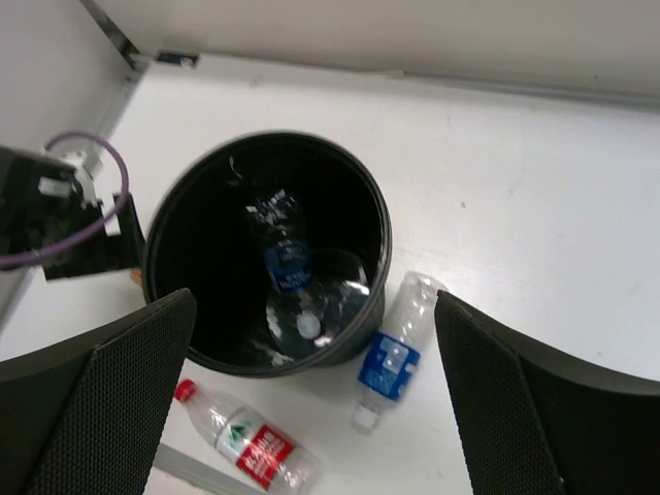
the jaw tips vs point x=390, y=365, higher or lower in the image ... Higher.
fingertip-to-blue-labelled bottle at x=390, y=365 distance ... 38.7 centimetres.
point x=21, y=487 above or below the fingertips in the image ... Below.
